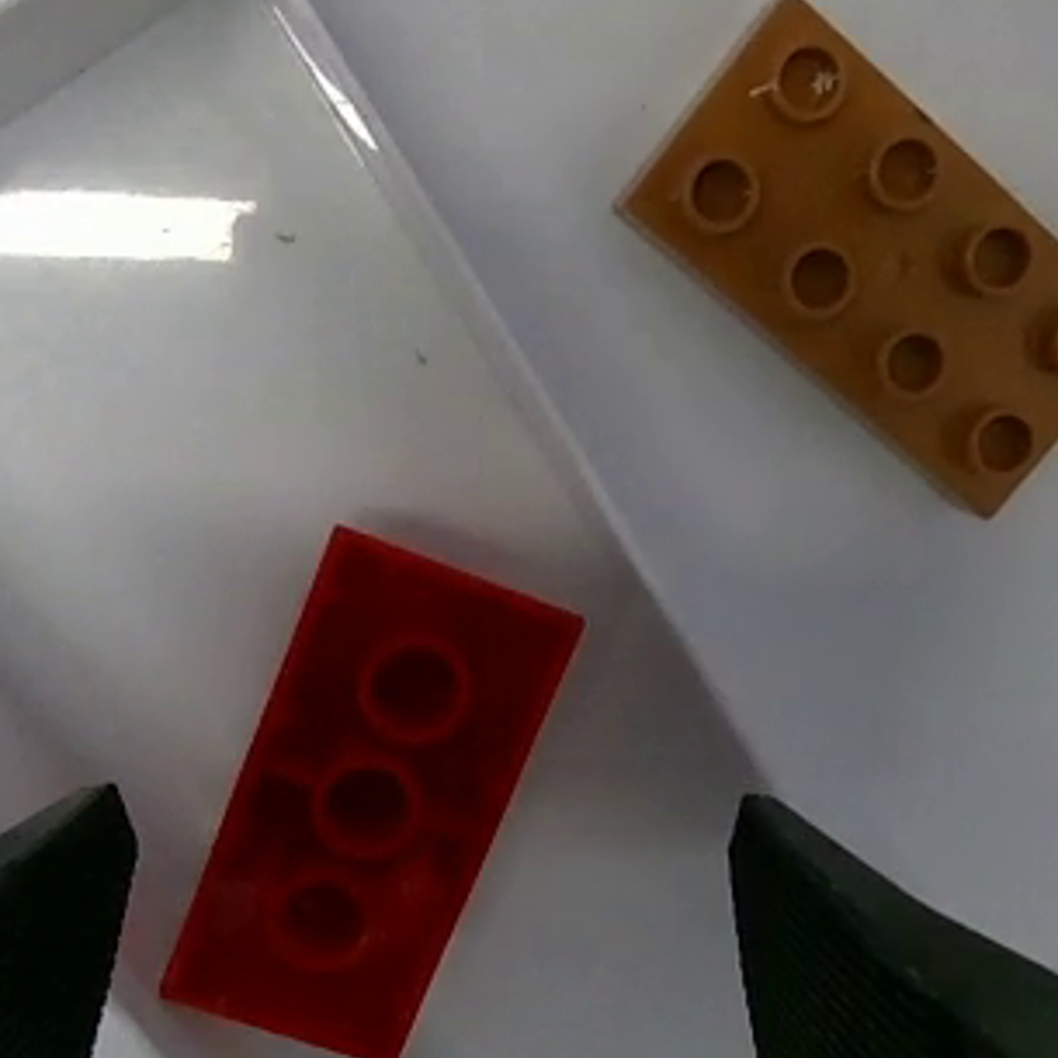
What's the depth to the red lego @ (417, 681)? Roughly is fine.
16 cm from the camera.
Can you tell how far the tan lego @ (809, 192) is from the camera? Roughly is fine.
The camera is 16 cm from the tan lego @ (809, 192).
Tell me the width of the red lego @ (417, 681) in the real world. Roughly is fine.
Approximately 3 cm.
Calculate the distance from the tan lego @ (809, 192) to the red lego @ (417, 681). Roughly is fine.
7 cm
